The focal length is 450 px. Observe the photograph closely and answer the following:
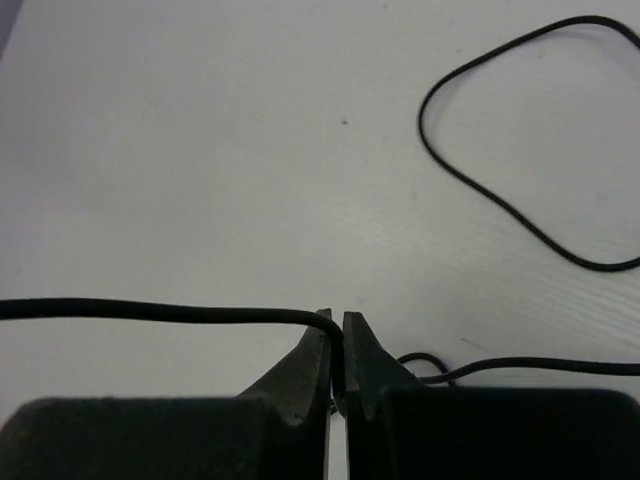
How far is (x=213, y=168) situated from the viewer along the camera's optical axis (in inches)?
13.17

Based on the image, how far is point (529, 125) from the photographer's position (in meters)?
0.215

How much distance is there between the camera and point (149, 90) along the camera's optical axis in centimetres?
40.4

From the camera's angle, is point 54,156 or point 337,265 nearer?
point 337,265

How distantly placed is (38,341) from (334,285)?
31.2 cm

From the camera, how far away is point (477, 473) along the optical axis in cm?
3.0

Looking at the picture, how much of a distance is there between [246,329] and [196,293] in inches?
2.13

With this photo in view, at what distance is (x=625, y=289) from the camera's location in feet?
0.583

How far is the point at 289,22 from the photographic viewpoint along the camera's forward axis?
32.7cm

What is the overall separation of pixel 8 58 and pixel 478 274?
0.665 m

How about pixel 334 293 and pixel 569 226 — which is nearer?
pixel 569 226

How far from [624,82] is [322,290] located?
0.180m

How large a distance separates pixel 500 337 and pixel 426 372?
0.039 meters

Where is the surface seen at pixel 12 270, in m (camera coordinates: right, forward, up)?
(-0.313, 0.468, -0.031)

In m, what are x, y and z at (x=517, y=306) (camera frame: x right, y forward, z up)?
(0.090, 0.199, -0.030)

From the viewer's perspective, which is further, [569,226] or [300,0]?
[300,0]

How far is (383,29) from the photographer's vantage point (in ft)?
0.913

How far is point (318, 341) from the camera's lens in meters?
0.118

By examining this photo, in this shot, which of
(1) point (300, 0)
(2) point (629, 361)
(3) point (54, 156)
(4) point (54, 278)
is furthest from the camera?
(3) point (54, 156)

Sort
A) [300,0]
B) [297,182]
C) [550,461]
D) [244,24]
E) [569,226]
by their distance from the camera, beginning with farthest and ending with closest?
[244,24] > [300,0] > [297,182] > [569,226] > [550,461]

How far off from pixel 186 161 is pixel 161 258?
77 millimetres

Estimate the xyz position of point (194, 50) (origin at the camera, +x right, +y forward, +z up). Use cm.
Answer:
(-10.4, 38.1, 15.7)

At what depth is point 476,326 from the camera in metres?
0.207
